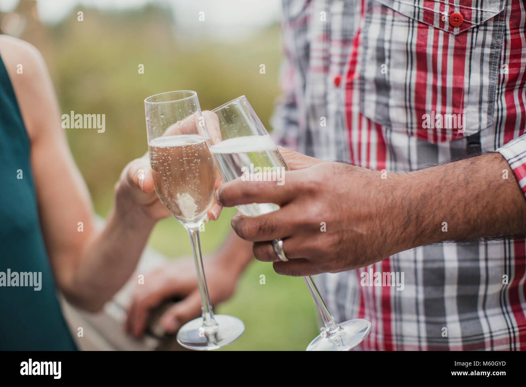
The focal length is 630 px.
**Question:** How long is the champagne glass stem at (201, 279) at its longest point?
**Answer:** 0.086 metres.

**Question:** How long is the champagne glass base at (212, 337) from one end to the other?
**Answer:** 0.057 metres.

**Question:** Depth of the champagne glass stem at (201, 279) from the viewer?
**Answer:** 0.527 metres.

**Question:** How far is the champagne flute at (186, 198) from where the picture was taken?
**Answer:** 0.512 metres.

